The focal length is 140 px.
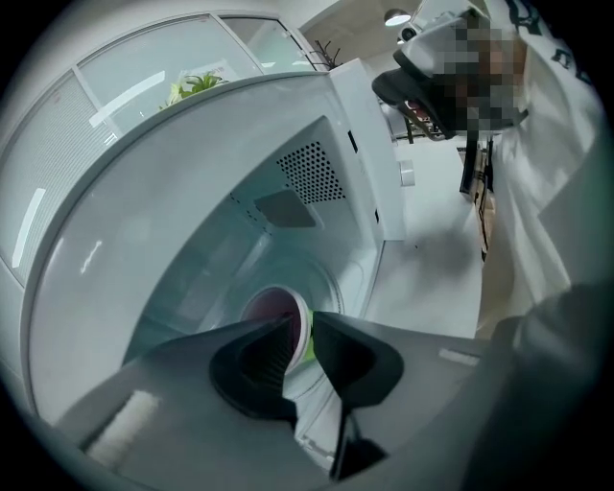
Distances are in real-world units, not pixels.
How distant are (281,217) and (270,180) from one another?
0.243 ft

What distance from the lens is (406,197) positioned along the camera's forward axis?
0.911 ft

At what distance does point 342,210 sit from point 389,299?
0.489 feet

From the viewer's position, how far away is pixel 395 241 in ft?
0.776

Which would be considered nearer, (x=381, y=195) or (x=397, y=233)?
(x=381, y=195)

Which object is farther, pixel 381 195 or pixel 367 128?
pixel 381 195

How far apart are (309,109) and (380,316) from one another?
244mm

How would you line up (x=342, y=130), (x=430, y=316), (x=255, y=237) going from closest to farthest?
(x=342, y=130)
(x=430, y=316)
(x=255, y=237)

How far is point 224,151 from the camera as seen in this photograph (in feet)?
0.139

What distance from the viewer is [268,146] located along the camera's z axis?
0.056 metres

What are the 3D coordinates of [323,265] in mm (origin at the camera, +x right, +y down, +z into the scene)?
(32, 36, 230)

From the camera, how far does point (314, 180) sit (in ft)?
0.485

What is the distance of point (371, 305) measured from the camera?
198 mm

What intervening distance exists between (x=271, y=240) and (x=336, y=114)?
271 mm

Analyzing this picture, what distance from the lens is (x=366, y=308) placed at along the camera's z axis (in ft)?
0.652

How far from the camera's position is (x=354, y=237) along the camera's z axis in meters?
0.191

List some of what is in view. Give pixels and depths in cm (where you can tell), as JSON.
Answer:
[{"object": "turntable", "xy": [335, 279], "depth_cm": 20.6}, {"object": "cup", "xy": [278, 311]}]

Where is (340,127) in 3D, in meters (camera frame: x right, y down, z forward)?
(0.030, -0.097, 0.100)
